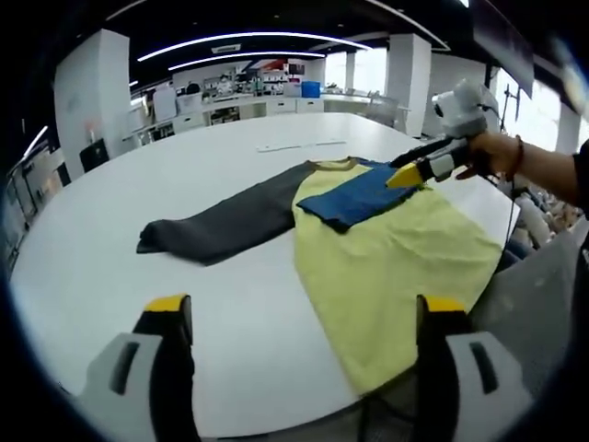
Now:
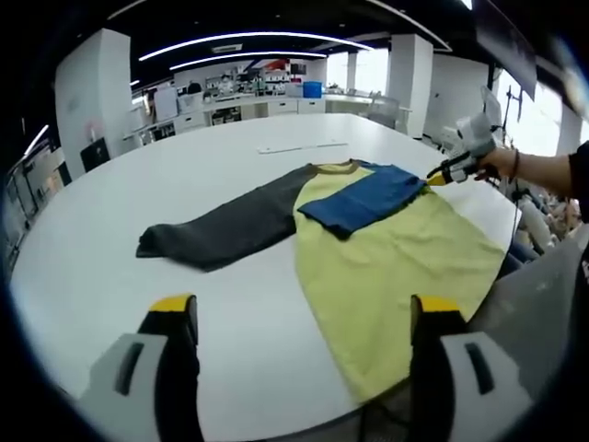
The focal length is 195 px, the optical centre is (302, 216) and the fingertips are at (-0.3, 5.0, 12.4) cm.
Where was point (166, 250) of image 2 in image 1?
[166, 245]
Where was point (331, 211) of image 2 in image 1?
[330, 206]
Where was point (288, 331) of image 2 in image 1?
[287, 324]
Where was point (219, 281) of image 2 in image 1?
[218, 275]
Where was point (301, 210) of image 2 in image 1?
[300, 205]
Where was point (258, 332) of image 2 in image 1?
[256, 326]
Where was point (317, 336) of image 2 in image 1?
[317, 328]
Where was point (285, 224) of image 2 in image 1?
[284, 218]
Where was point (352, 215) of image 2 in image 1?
[350, 210]
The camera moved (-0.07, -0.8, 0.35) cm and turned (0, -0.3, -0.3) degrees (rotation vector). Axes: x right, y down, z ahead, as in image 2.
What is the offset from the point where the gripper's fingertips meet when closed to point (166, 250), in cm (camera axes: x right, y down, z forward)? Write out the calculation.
Match in image 1: (166, 245)
Lens distortion: too large to triangulate
Depth by eye ≈ 23.0 cm
Right of the camera ≈ -19.8 cm
Down from the camera ≈ 5.0 cm
Offset = (right, down, depth) − fingertips = (-19.8, 5.0, 23.0) − (-0.3, 5.0, 12.4) = (-19.5, 0.0, 10.6) cm
Is that point where the fingertips would close? no
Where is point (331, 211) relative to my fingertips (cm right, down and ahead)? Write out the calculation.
Match in image 1: (330, 206)
Lens distortion: small
Corrected for the turn = (330, 206) rotated by (0, 0.3, 0.3) degrees = (331, 206)
Disparity in y = 206 − 211 = -5 px, too small to triangulate
Depth by eye ≈ 30.7 cm
Right of the camera ≈ 4.7 cm
Down from the camera ≈ -0.9 cm
Offset = (right, down, depth) − fingertips = (4.7, -0.9, 30.7) − (-0.3, 5.0, 12.4) = (5.0, -5.9, 18.3) cm
Is that point where the fingertips would close? no
